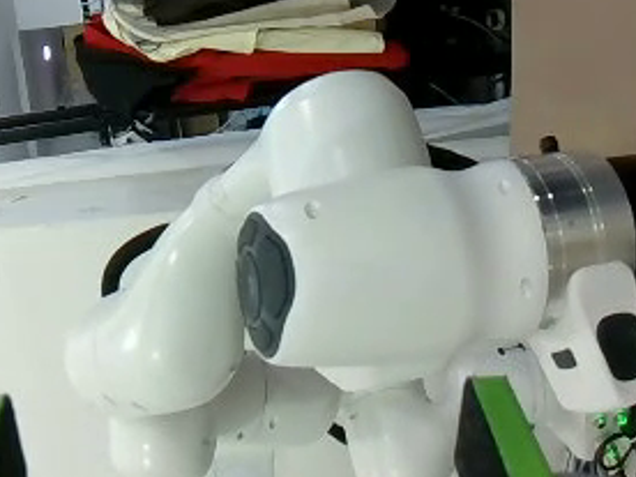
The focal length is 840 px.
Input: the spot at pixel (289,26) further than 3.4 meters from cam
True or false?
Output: False
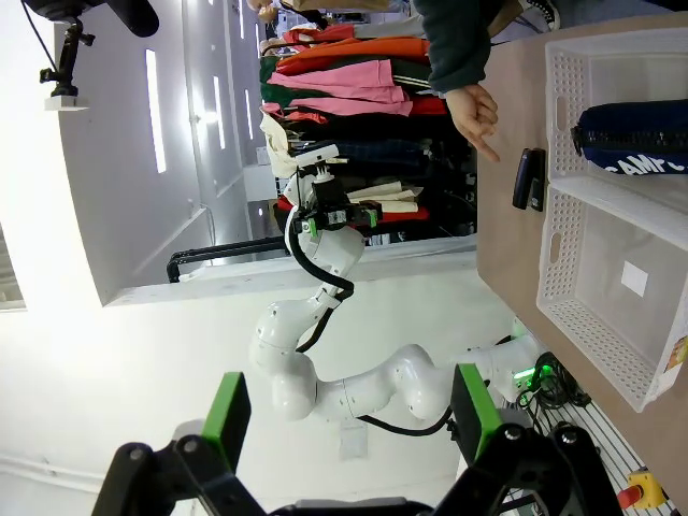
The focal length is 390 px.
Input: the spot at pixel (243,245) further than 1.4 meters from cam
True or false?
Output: True
